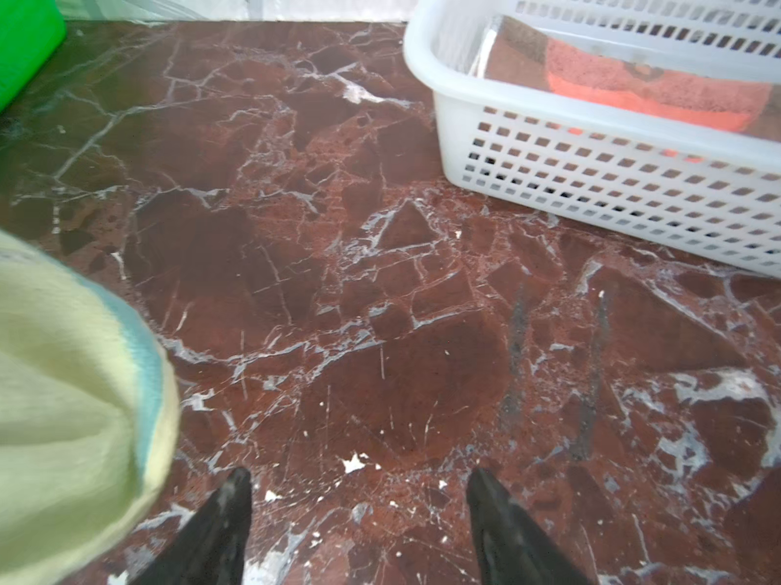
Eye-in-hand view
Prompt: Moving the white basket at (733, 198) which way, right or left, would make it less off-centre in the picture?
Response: left

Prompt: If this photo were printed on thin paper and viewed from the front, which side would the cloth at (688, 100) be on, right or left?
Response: right

